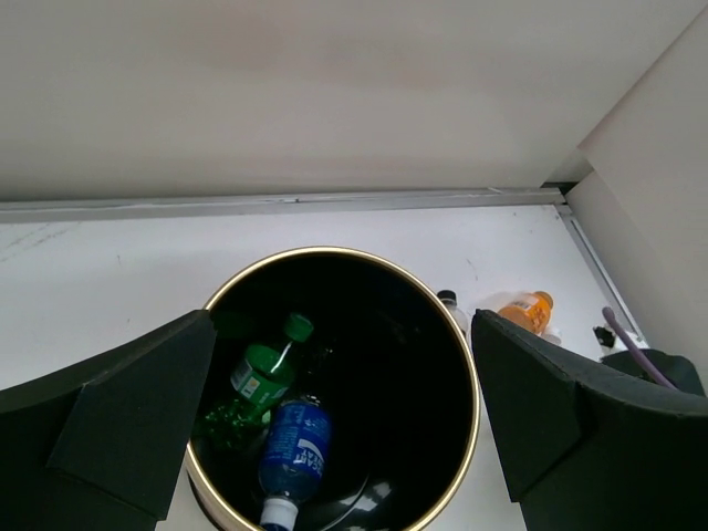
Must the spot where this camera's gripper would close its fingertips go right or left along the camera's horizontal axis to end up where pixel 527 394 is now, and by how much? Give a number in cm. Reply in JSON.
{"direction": "right", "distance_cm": 4.6}

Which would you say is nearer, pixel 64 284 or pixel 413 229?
pixel 64 284

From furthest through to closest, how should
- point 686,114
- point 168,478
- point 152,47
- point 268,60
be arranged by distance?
point 686,114, point 268,60, point 152,47, point 168,478

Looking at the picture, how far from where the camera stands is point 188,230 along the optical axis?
24.65 inches

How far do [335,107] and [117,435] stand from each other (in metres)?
0.580

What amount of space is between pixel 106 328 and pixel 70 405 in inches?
20.49

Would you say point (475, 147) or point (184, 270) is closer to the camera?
point (184, 270)

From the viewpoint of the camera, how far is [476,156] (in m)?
0.778

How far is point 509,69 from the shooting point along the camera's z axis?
62.3cm

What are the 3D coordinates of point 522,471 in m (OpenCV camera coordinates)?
(0.041, 0.049, 0.105)

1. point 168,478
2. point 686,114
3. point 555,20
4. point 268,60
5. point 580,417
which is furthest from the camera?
point 686,114

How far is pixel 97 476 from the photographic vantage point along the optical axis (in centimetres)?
8.5

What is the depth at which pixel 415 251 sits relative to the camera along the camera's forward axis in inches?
28.53

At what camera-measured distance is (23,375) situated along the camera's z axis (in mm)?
478

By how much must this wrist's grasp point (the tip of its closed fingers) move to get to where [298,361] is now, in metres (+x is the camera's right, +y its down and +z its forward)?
(-0.057, 0.079, 0.310)

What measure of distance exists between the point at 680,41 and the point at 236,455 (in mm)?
849

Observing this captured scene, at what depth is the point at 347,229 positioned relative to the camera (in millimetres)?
709

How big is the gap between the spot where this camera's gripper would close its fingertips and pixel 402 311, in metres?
0.247

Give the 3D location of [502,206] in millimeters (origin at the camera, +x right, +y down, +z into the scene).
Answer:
(284, -128, 844)

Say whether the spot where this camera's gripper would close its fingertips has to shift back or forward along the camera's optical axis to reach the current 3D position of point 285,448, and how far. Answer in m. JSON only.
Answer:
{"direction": "forward", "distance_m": 0.255}

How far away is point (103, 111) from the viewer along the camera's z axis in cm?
52.4

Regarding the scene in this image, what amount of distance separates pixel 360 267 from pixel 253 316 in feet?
0.377

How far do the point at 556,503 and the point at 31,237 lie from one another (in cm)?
66.6

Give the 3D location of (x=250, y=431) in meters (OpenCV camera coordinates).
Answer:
(-0.114, 0.172, 0.462)

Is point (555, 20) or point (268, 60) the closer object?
point (268, 60)

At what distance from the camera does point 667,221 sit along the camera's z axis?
2.388 ft

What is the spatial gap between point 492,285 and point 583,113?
344 millimetres
